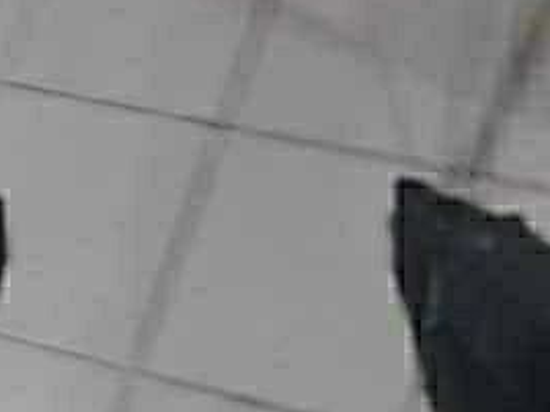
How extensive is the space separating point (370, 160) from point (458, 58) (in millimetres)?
140

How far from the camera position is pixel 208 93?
1423mm

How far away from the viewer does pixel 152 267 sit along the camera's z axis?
4.523ft

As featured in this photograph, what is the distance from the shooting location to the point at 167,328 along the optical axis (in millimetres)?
1357

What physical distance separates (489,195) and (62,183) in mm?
452

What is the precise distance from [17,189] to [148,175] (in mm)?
152

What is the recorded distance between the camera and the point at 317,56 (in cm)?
140.8

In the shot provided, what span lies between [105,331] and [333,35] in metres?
0.391

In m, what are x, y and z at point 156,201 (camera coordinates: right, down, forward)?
(-0.124, -0.005, 1.399)

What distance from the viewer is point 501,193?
4.319ft

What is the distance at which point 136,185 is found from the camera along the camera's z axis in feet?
4.620

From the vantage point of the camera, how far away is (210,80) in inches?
56.18

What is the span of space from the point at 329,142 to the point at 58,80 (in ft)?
1.036

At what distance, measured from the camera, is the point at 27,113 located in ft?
4.787

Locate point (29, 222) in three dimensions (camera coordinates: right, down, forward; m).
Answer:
(-0.261, 0.017, 1.419)

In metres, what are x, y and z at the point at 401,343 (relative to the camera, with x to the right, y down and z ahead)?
(0.123, 0.134, 1.315)

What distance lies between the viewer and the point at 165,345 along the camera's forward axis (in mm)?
1352
